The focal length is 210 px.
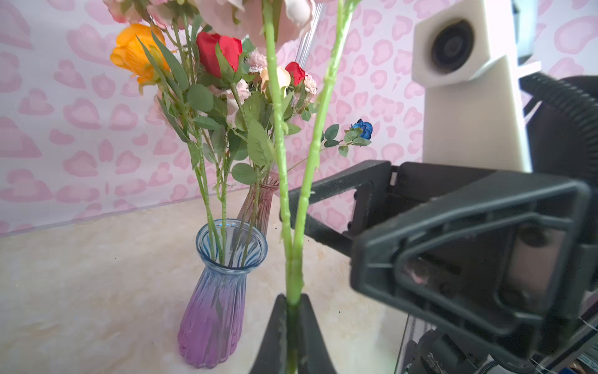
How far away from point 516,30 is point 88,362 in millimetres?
549

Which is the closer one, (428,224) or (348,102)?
(428,224)

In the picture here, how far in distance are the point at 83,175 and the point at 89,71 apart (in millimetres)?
220

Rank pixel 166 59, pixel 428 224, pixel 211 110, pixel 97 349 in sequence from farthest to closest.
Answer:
pixel 97 349, pixel 211 110, pixel 166 59, pixel 428 224

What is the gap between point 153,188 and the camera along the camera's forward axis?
0.641 m

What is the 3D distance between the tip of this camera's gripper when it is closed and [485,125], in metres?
0.124

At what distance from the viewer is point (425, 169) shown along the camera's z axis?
0.118 meters

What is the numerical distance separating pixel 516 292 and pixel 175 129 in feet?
1.053

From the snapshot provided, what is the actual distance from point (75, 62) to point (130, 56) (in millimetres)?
277

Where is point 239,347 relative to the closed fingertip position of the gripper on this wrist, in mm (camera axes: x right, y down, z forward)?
(-95, 229, 295)

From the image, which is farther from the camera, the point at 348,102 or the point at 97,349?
the point at 348,102

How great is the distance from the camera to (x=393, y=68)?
0.667 m

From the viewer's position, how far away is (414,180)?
4.89 inches

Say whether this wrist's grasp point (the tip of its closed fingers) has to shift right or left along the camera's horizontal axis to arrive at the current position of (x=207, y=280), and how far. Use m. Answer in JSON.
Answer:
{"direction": "left", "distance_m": 0.120}

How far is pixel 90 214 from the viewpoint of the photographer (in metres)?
0.543

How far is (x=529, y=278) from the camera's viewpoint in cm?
7.6

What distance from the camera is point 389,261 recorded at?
6.6 centimetres

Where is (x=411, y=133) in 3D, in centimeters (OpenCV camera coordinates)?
(38.5, -15.8, 66.6)

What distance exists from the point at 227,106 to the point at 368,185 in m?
0.224

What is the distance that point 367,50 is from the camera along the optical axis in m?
0.704

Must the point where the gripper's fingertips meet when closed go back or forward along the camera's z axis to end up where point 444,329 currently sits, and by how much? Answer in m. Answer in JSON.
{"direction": "back", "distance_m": 0.018}

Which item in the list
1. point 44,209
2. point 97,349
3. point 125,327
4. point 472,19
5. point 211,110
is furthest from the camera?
point 44,209

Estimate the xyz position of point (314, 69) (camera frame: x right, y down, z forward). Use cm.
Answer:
(9.1, -43.5, 82.9)

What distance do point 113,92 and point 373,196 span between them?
1.982 feet

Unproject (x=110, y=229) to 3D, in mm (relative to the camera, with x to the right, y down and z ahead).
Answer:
(-441, 98, 512)

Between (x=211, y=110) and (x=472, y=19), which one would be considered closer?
(x=472, y=19)

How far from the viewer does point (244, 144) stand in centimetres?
29.7
